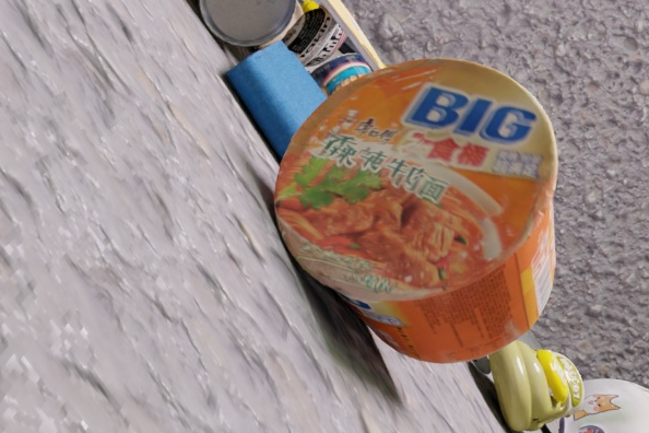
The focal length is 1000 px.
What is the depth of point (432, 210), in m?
0.502
